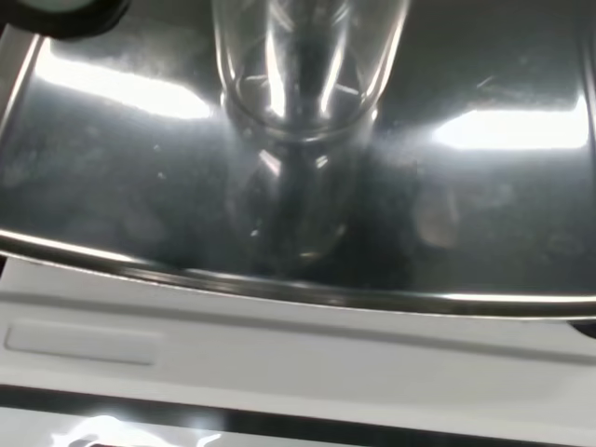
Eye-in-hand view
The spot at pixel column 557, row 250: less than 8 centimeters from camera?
no

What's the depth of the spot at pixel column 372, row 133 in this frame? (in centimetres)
17.3 centimeters

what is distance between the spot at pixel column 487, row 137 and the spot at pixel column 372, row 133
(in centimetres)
3.5 centimeters

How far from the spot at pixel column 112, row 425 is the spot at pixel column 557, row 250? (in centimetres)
13.0 centimeters

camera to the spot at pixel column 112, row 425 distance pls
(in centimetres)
15.4 centimeters

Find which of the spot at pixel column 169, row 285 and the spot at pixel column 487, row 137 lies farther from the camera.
the spot at pixel column 487, row 137

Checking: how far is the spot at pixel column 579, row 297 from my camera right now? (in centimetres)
15.2 centimeters

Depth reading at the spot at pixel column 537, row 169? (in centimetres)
16.8 centimeters

